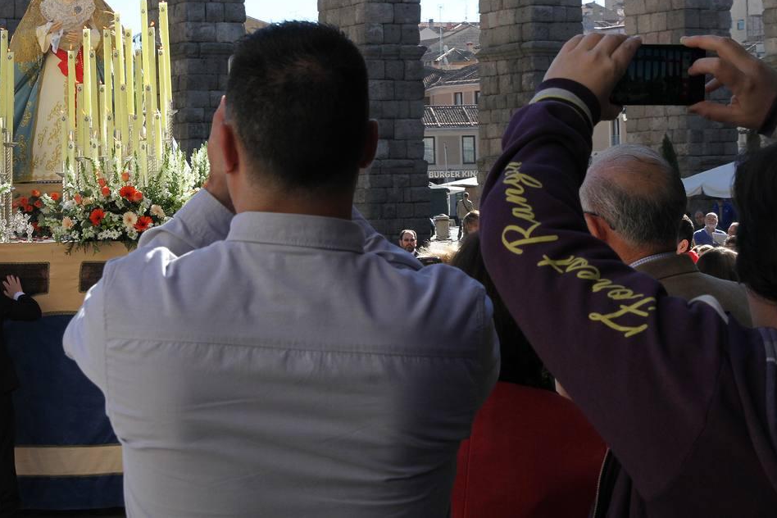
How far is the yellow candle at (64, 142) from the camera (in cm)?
889.1
